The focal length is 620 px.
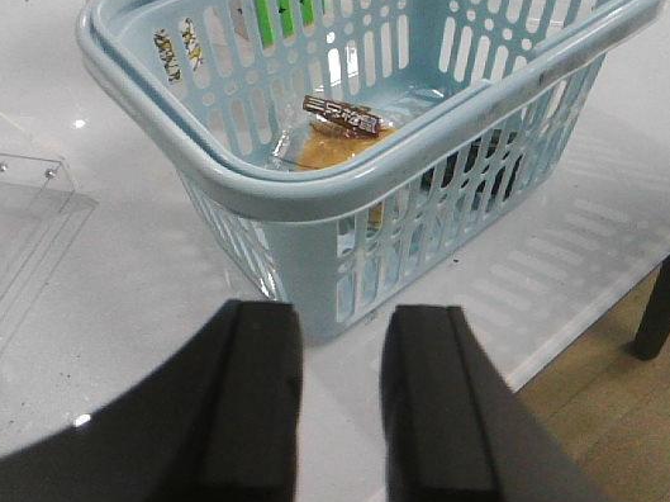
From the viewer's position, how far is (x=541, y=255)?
460 millimetres

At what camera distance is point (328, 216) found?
0.268 m

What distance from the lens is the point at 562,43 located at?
0.310 meters

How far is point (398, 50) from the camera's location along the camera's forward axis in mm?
535

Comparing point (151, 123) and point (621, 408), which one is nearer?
point (151, 123)

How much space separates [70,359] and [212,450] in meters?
0.391

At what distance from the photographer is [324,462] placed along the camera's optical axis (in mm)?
380

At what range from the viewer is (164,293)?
45.7 cm

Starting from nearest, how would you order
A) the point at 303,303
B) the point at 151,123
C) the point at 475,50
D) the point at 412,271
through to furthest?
the point at 151,123, the point at 303,303, the point at 412,271, the point at 475,50

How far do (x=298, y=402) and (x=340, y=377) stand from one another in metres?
0.321

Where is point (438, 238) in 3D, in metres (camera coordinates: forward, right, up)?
(0.421, 0.071, 0.008)

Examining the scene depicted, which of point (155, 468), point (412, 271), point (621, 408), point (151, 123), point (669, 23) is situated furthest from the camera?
point (621, 408)

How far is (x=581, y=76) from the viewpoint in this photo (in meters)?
0.385

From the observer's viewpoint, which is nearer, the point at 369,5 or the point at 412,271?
the point at 412,271

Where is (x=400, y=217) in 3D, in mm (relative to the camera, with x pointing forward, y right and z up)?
(352, 38, 19)

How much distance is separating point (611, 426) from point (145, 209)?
3.196 ft

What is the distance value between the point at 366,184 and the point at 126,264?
27.4 cm

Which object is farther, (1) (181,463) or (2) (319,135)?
(2) (319,135)

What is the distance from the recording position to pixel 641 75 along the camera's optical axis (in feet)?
1.897

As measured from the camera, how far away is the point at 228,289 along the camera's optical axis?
1.493ft

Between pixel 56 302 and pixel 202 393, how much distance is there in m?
0.416

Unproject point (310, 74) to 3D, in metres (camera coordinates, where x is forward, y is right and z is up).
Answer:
(0.492, -0.019, 0.142)

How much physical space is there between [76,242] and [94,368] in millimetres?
115
